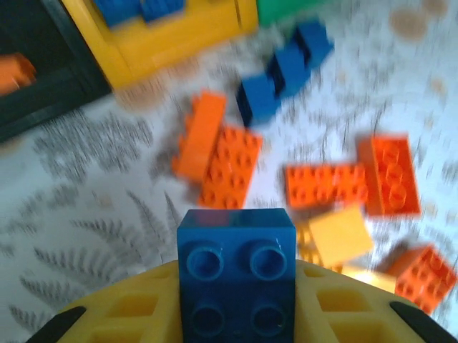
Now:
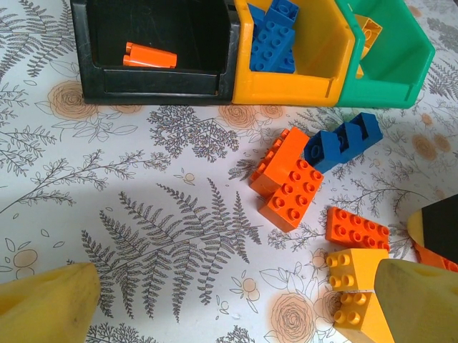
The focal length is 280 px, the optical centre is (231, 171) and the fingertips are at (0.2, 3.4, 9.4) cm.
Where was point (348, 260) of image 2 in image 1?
[308, 238]
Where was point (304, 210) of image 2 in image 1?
[244, 190]
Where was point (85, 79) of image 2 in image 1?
out of view
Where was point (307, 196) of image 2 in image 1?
[243, 173]
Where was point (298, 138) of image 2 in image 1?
[212, 105]
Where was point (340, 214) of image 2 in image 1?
[296, 174]
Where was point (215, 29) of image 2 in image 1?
out of view
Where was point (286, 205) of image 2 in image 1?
[218, 195]
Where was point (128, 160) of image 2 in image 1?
[28, 208]
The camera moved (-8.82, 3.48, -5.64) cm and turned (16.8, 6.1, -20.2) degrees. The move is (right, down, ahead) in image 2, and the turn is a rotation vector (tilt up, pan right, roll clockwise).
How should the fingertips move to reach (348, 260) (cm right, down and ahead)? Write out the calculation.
Same point in image 1: (308, 238)
Lens distortion: small
Without the rotation = (308, 238) rotated by (-16.8, -6.1, 20.2) degrees = (239, 351)
Disparity in x = 239 − 348 = -109 px
Pixels from centre = 239 − 231 = 8 px
Depth = (focal length × move right − pixels from centre × move ahead) / disparity = (280 × (-8.82) − 8 × (-5.64)) / (-109) = (-2469.6 − (-45.12)) / (-109) = -2424.48 / (-109) = 22.2 cm
Right of the camera = (x − centre x) × depth / focal length = (348 − 231) × 22.2 / 280 = 9.3 cm
Down from the camera = (y − centre y) × depth / focal length = (260 − 171) × 22.2 / 280 = 7.1 cm
From the fingertips = (right, down, depth) − fingertips = (9.3, 7.1, 22.2) − (0.2, 3.4, 9.4) = (9.1, 3.7, 12.8) cm
Between the fingers? no
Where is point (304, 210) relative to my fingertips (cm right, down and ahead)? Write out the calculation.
Same point in image 1: (244, 190)
Lens distortion: small
Without the rotation = (244, 190) rotated by (-16.8, -6.1, 20.2) degrees = (191, 273)
Disparity in x = 191 − 304 = -113 px
Pixels from centre = 191 − 231 = -40 px
Depth = (focal length × move right − pixels from centre × move ahead) / disparity = (280 × (-8.82) − (-40) × (-5.64)) / (-113) = (-2469.6 − 225.6) / (-113) = -2695.2 / (-113) = 23.9 cm
Right of the camera = (x − centre x) × depth / focal length = (304 − 231) × 23.9 / 280 = 6.2 cm
Down from the camera = (y − centre y) × depth / focal length = (210 − 171) × 23.9 / 280 = 3.3 cm
From the fingertips = (right, down, depth) − fingertips = (6.2, 3.3, 23.9) − (0.2, 3.4, 9.4) = (6.0, -0.1, 14.5) cm
Between the fingers? no
